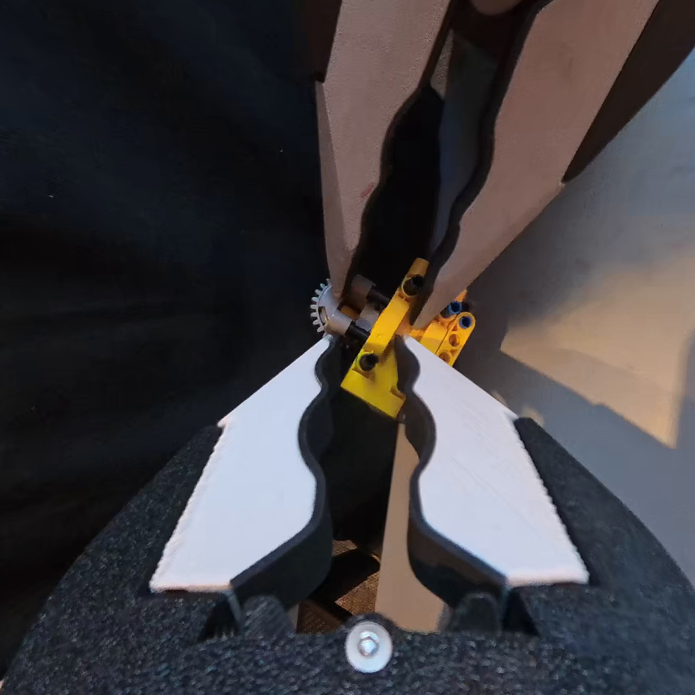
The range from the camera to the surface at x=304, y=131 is nineteen centimetres.
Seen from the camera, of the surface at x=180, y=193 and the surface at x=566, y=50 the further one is the surface at x=180, y=193.
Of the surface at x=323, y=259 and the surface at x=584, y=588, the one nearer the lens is the surface at x=584, y=588.
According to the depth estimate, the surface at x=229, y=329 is sixteen centimetres from the camera.
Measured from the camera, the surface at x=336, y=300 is sixteen centimetres away.
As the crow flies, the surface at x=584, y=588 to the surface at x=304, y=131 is nineteen centimetres.
